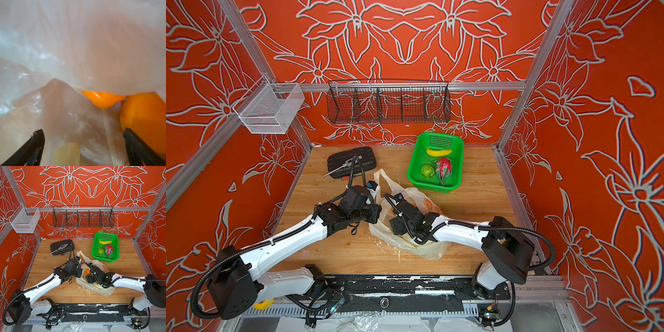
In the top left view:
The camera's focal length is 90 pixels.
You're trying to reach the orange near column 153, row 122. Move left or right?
Right, I think.
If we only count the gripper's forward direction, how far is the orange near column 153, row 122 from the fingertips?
Around 0.7 inches to go.
